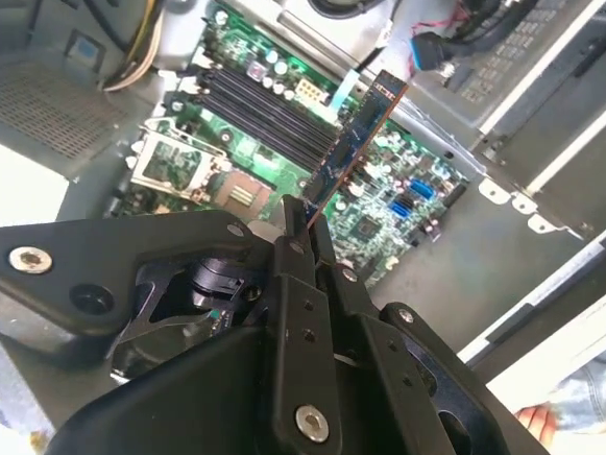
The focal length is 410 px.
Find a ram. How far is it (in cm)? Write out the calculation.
Position in the image: (355, 142)
Edge pixels: (306, 213), (395, 77)
Apparent span = √((395 − 306)² + (213 − 77)²) = 163 px
Physical span ≈ 5.4 cm
Distance = focal length × physical span / apparent span = 410 × 5.4 / 163 = 13.6 cm
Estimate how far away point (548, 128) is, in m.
0.308
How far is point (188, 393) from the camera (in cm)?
6.5
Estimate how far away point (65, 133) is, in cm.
23.0
